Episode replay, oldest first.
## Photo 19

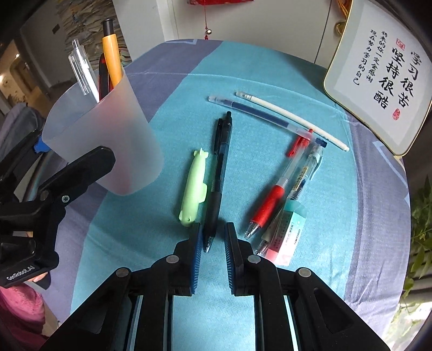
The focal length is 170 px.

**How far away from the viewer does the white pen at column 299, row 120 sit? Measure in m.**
0.166

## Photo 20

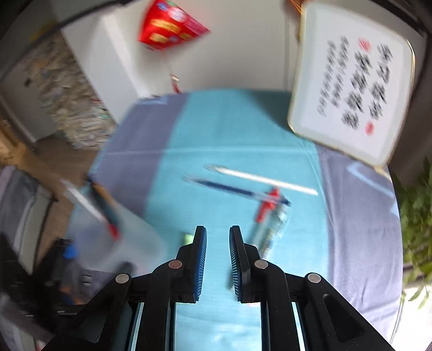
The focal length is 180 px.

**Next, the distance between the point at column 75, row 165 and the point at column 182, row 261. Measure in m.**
1.658

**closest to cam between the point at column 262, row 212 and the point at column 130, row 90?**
point at column 262, row 212

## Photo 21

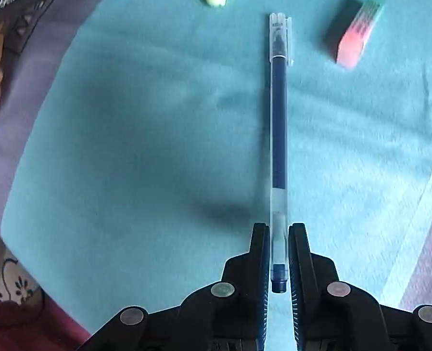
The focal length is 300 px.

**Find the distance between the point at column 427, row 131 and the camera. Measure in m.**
0.125

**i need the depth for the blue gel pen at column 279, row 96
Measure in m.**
0.141

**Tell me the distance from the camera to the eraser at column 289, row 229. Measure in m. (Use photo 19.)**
0.105

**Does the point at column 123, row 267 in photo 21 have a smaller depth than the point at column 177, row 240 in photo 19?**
No.

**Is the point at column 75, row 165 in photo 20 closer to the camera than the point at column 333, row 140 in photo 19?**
No.

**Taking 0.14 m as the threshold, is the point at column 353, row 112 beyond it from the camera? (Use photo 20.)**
Yes.

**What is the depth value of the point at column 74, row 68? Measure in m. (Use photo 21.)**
0.180

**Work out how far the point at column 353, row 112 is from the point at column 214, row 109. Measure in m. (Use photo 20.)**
0.259

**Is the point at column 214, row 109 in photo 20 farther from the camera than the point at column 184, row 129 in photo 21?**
Yes.

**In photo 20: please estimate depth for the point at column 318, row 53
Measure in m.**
0.178

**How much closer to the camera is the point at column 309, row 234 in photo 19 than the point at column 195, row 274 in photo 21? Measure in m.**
0.023

